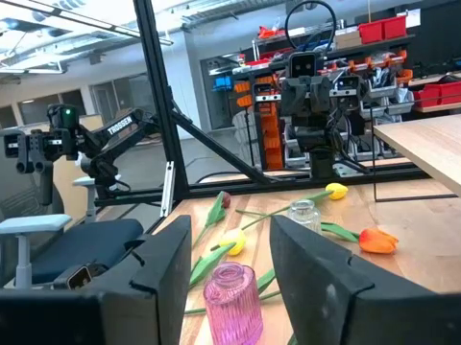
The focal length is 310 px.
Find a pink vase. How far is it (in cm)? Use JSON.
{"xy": [230, 288], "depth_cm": 30.4}
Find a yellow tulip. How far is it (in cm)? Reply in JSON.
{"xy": [337, 188], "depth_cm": 63.7}
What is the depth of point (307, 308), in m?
0.07
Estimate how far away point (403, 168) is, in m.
0.70
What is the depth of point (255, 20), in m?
5.03
